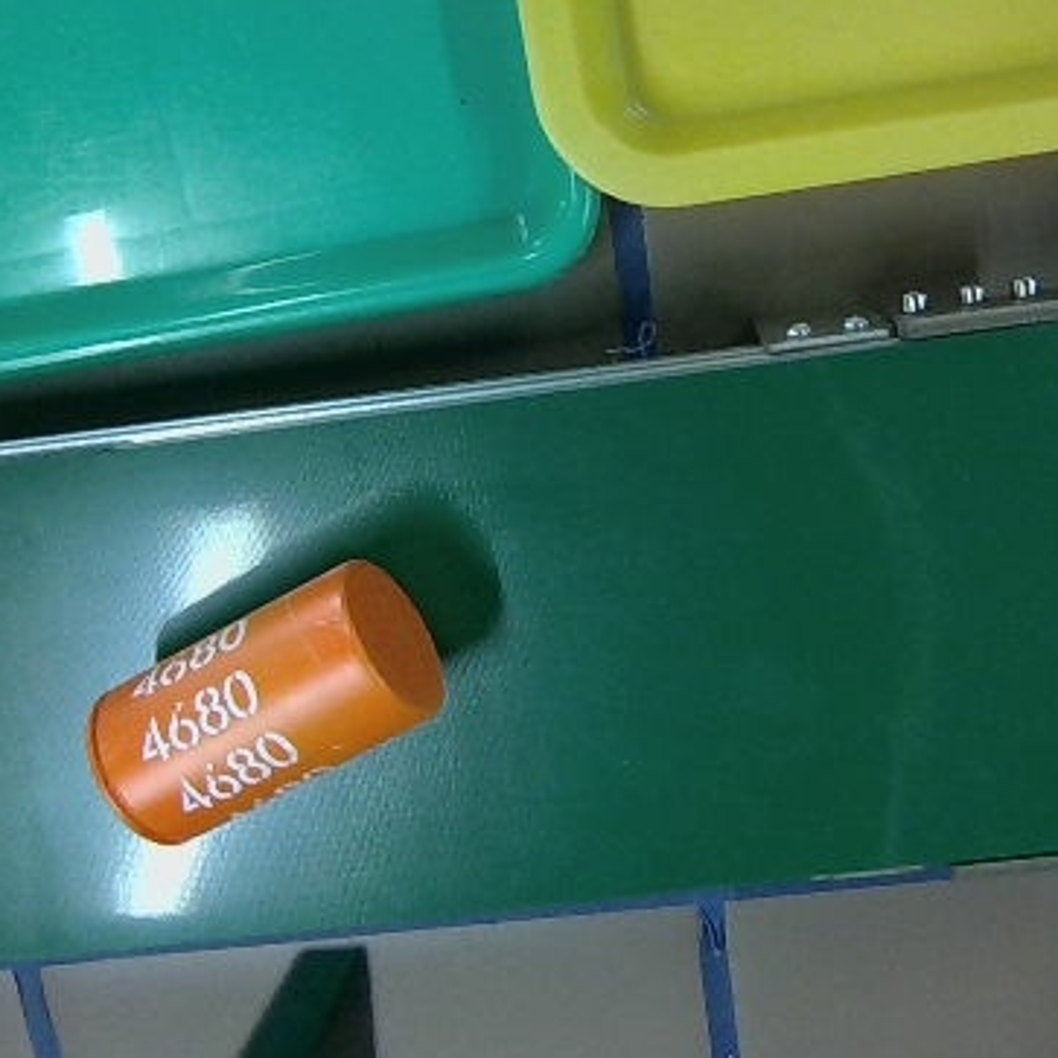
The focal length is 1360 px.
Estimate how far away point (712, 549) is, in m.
0.363
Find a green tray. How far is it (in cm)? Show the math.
Position in the image: (849, 610)
Opposite edges: (440, 390), (499, 914)
Span in pixels = √((499 - 440)² + (914 - 390)²) = 527 px
Real span ≈ 15.3 cm
Depth = focal length · real span / span in pixels = 1360 · 15.3 / 527 = 39.5 cm
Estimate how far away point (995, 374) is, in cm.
34.9
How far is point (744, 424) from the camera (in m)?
0.354
